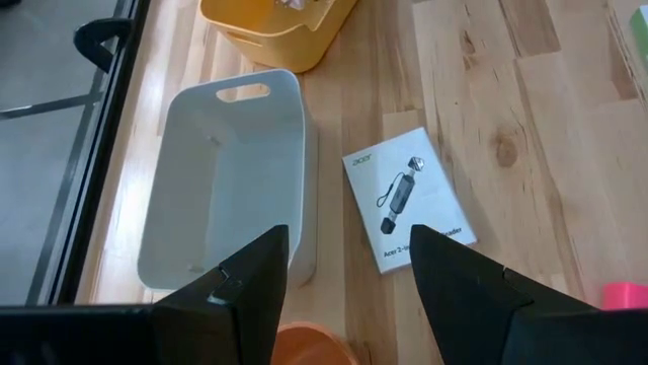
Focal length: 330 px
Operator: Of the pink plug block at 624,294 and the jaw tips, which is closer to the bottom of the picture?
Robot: the pink plug block at 624,294
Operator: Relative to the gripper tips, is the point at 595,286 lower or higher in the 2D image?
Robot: lower
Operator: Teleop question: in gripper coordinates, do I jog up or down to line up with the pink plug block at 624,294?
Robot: down
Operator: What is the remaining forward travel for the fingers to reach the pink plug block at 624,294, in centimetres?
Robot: 8.5
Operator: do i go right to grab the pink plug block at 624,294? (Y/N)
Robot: Y
